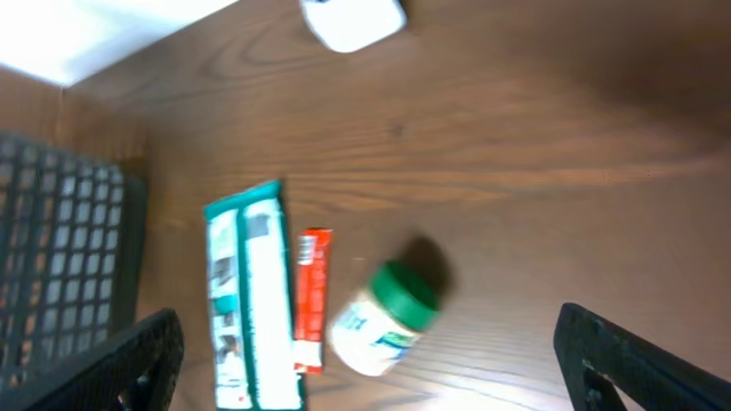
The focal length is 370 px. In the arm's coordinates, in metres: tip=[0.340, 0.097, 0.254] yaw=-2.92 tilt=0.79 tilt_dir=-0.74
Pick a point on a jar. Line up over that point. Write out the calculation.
Jar: pixel (384, 319)
Spot straight below the gripper: (515, 297)
Gap right in the picture ≈ -0.095 m
Gap up in the picture ≈ -0.018 m
Picture right, in the arm's axes = (cos(yaw), sin(yaw)) = (cos(-2.92), sin(-2.92)) = (-0.976, -0.220)
Picture up, in the arm's axes = (-sin(yaw), cos(yaw)) = (0.220, -0.976)
Move = gap right × picture right + gap up × picture up = -0.095 × (-0.976, -0.220) + (-0.018) × (0.220, -0.976) = (0.089, 0.038) m
New position = tip + move = (0.340, 0.097) + (0.089, 0.038) = (0.429, 0.135) m
Length of the move = √(0.089² + 0.038²) = 0.097 m
Lined up before moving (within 0.02 m)? 0.097 ≥ 0.02, so no
